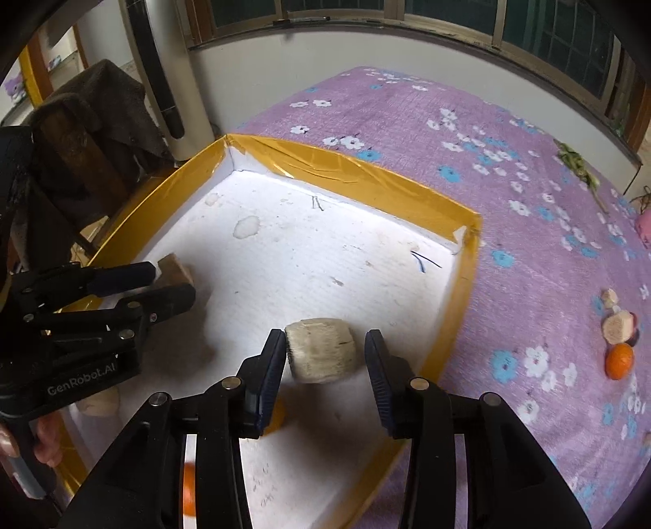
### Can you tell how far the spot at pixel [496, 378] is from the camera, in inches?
5 in.

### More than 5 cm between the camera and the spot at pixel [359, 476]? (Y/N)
Y.

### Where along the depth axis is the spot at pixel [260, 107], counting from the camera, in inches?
53 in.

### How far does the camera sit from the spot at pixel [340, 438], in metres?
0.11 m.

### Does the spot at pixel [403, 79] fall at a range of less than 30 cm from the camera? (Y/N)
N.

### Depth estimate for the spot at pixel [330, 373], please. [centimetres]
11 cm.

